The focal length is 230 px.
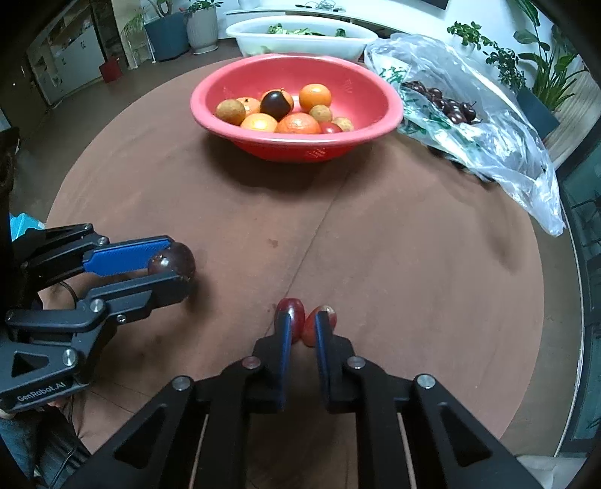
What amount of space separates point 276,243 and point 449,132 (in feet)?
0.66

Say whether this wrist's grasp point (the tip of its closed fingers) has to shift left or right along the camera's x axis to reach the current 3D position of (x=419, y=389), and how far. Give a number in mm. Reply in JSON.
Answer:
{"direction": "right", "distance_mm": 39}

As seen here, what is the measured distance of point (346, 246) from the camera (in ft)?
0.55

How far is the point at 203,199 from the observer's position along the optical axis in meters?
0.18

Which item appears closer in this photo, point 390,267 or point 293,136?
point 293,136

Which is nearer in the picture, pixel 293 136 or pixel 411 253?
pixel 293 136

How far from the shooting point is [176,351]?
0.13 m

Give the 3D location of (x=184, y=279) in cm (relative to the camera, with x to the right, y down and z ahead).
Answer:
(-5.7, 0.9, 10.3)

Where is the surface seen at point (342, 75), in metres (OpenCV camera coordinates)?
(0.048, -0.217, 0.204)

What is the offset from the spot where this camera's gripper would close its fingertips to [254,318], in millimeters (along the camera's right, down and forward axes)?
(-32, 1, 17)

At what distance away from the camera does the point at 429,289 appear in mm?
160

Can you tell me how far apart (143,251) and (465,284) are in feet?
0.80

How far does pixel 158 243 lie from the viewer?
4.55 inches

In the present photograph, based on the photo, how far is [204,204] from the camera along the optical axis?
0.575 ft

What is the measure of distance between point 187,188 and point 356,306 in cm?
17.1

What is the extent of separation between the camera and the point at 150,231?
0.16 m

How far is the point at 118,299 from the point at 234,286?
0.271 feet

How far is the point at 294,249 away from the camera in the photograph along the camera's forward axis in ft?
0.54

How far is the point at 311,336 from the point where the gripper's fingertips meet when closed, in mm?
12

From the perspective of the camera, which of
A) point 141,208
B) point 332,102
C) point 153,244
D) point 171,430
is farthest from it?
point 332,102

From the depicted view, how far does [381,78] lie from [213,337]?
0.29 metres

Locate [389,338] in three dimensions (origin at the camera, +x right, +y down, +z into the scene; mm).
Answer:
(61, 54, 146)

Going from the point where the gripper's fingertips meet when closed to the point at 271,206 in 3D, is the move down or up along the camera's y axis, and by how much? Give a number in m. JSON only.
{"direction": "up", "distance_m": 0.079}

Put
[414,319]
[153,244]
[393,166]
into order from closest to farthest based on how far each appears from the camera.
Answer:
[153,244] → [414,319] → [393,166]

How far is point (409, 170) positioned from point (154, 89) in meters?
0.44

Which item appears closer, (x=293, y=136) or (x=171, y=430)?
(x=171, y=430)

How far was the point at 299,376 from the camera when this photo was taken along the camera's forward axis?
134 millimetres
